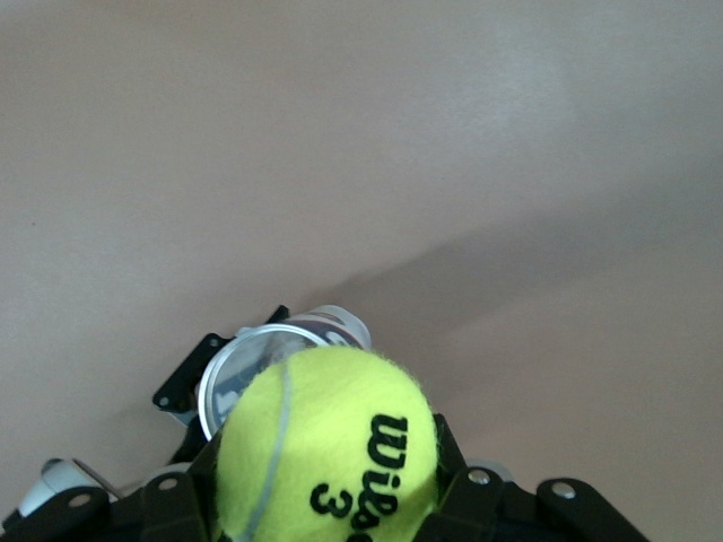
Can you see whether pixel (90, 418) or the ball @ (328, 444) is farther from the camera?
(A) the ball @ (328, 444)
(B) pixel (90, 418)
B

Estimate depth: pixel (402, 305).
(A) 83 centimetres
(B) 41 centimetres
B

What's the depth of pixel (235, 244) in this frame?
(A) 203 centimetres
(B) 68 centimetres
(C) 40 centimetres
(D) 118 centimetres
C

